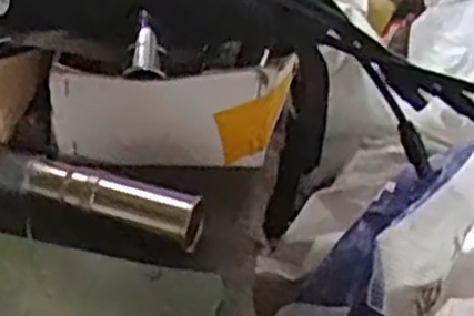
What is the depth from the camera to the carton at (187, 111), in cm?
47.7
